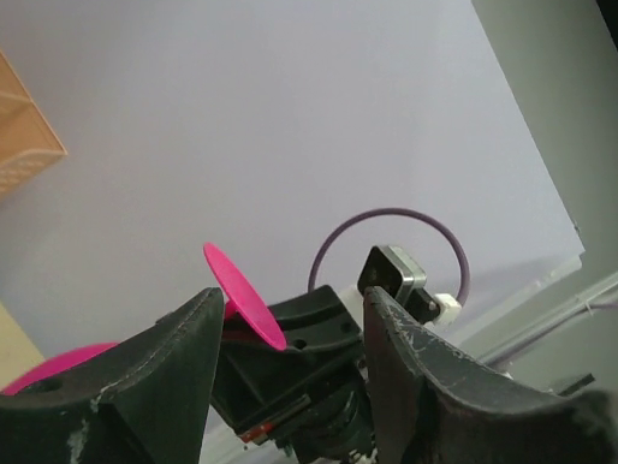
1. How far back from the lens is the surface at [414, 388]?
0.078 m
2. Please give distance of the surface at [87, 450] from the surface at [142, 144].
0.776 m
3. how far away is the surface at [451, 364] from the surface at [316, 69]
0.743 m
